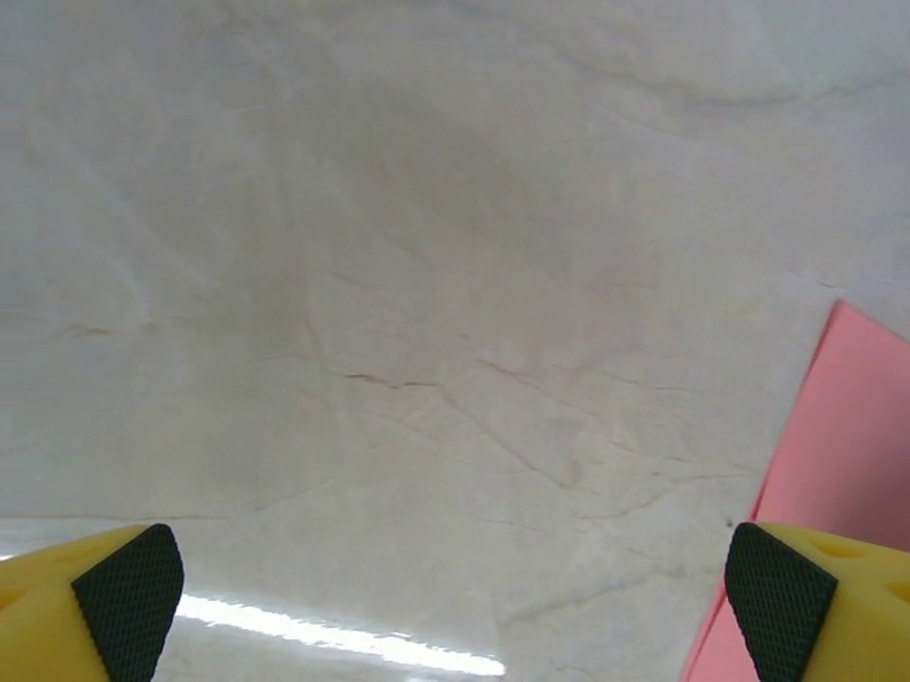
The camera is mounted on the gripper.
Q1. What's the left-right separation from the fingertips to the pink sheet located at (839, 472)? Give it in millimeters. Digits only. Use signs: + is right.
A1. 168

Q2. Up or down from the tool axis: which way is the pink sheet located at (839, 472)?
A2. down

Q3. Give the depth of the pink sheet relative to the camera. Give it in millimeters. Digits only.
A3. 237

